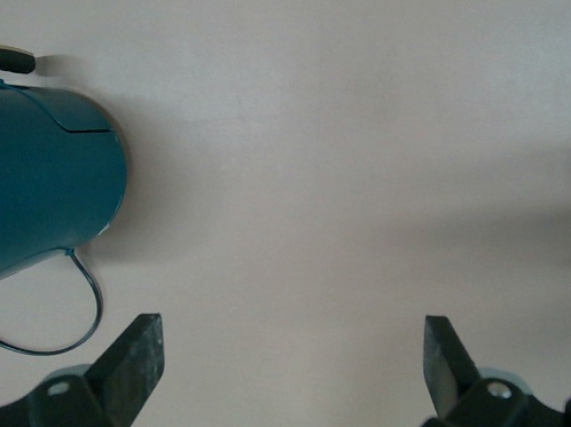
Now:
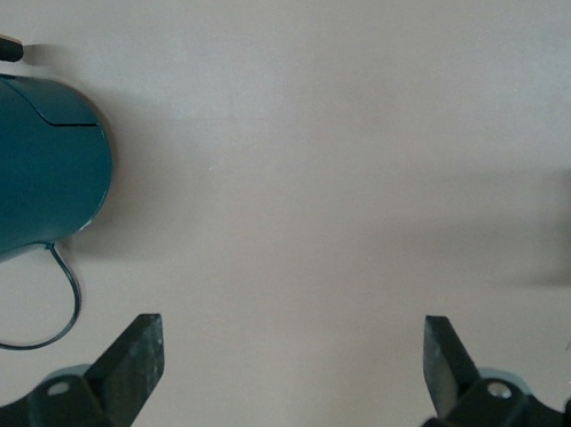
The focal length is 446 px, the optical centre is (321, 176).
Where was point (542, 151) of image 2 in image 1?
[550, 133]
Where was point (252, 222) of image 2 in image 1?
[266, 219]
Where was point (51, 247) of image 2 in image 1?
[71, 253]
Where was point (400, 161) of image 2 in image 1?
[409, 151]
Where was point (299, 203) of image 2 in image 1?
[312, 197]
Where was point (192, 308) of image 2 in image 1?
[211, 306]
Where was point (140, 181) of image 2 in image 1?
[154, 184]
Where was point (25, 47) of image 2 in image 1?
[37, 59]
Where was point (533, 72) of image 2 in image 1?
[536, 56]
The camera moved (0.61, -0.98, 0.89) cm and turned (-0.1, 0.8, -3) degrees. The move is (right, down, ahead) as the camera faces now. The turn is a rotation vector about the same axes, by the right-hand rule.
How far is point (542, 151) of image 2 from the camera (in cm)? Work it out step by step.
Match in image 1: (550, 133)
Lens distortion: small
With the camera's turn undone = (550, 133) rotated by (0.1, -0.8, 3) degrees = (544, 144)
Shift in y = 144 - 151 = -7 px, too small to triangulate
Depth by eye ≈ 60.3 cm
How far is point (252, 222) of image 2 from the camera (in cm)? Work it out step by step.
Match in image 1: (266, 219)
Lens distortion: small
With the camera's turn undone = (266, 219) rotated by (0.1, -0.8, 3) degrees = (258, 215)
Shift in y = 215 - 222 = -7 px, too small to triangulate
Depth by eye ≈ 62.4 cm
